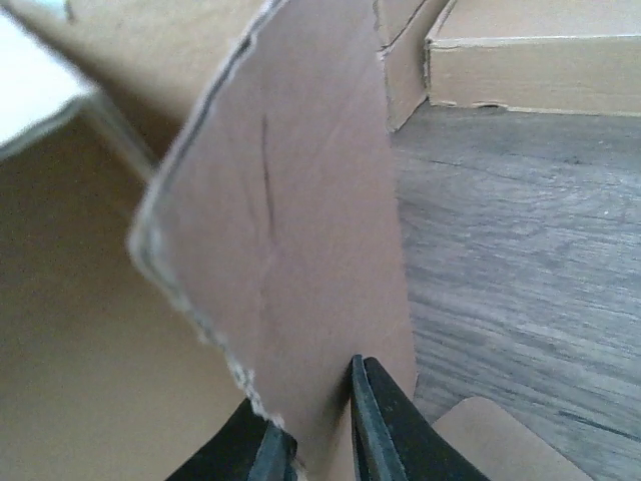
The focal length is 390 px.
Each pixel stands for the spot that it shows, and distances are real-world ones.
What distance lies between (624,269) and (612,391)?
65 mm

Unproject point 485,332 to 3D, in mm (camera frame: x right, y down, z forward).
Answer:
(82, 45, 190)

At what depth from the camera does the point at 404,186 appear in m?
0.265

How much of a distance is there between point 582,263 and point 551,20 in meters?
0.166

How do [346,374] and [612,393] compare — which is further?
[612,393]

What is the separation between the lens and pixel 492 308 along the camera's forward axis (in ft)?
0.646

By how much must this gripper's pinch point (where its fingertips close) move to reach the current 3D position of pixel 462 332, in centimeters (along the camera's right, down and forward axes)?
(7.0, 1.1, 9.8)

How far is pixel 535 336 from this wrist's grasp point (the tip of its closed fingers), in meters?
0.134

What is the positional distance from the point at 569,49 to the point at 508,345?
19.1 cm

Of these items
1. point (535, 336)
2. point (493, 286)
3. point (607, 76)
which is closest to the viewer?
point (535, 336)

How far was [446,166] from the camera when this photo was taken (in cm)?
26.7

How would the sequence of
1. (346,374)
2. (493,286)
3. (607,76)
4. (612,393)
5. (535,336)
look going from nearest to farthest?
(346,374) → (612,393) → (535,336) → (493,286) → (607,76)

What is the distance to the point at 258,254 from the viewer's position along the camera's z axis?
6.0cm

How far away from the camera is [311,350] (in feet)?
0.252

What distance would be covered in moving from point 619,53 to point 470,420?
0.230m

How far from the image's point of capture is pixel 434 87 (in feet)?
0.991

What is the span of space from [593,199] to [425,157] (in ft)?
0.346

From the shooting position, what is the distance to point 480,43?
0.867 feet

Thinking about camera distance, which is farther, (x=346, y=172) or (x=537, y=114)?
(x=537, y=114)

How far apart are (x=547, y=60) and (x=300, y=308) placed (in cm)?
26.9

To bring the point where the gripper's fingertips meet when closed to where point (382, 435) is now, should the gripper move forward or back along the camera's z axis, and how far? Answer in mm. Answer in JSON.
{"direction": "back", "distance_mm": 31}

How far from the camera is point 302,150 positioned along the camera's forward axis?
2.63 inches

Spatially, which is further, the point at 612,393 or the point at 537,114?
the point at 537,114

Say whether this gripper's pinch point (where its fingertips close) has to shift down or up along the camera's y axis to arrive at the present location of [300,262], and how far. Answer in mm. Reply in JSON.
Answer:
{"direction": "up", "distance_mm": 31}

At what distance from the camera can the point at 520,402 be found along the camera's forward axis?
0.550 feet

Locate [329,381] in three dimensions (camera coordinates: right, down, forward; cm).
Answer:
(0.2, 3.0, 8.4)

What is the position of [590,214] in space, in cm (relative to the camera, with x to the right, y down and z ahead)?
(15.2, -1.4, 21.6)
